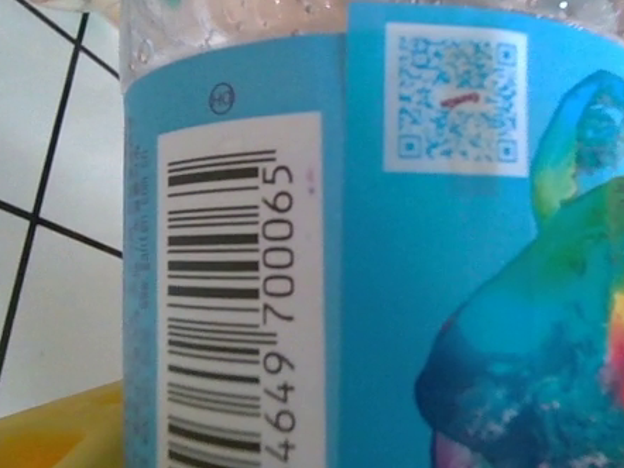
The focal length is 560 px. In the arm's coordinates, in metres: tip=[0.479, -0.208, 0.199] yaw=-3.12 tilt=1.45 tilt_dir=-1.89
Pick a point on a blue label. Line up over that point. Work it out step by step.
Blue label: pixel (364, 210)
Going straight down, the gripper lands: left of the picture
Offset right in the picture ≈ -0.051 m, ignoring height (the point only appears right of the landing spot because of the viewpoint)
Offset up in the picture ≈ -0.004 m
Picture right, in the arm's axes = (cos(yaw), sin(yaw)) = (cos(-3.12), sin(-3.12)) = (-1.000, -0.022)
Picture up, in the arm's axes = (-sin(yaw), cos(yaw)) = (0.022, -1.000)
Move = offset right × picture right + offset up × picture up = -0.051 × (-1.000, -0.022) + (-0.004) × (0.022, -1.000) = (0.051, 0.005) m
Goal = tip + move = (0.479, -0.208) + (0.051, 0.005) = (0.530, -0.203) m
Distance to move = √(0.051² + 0.005²) = 0.051 m
Already lined up (within 0.02 m)? 0.051 ≥ 0.02, so no
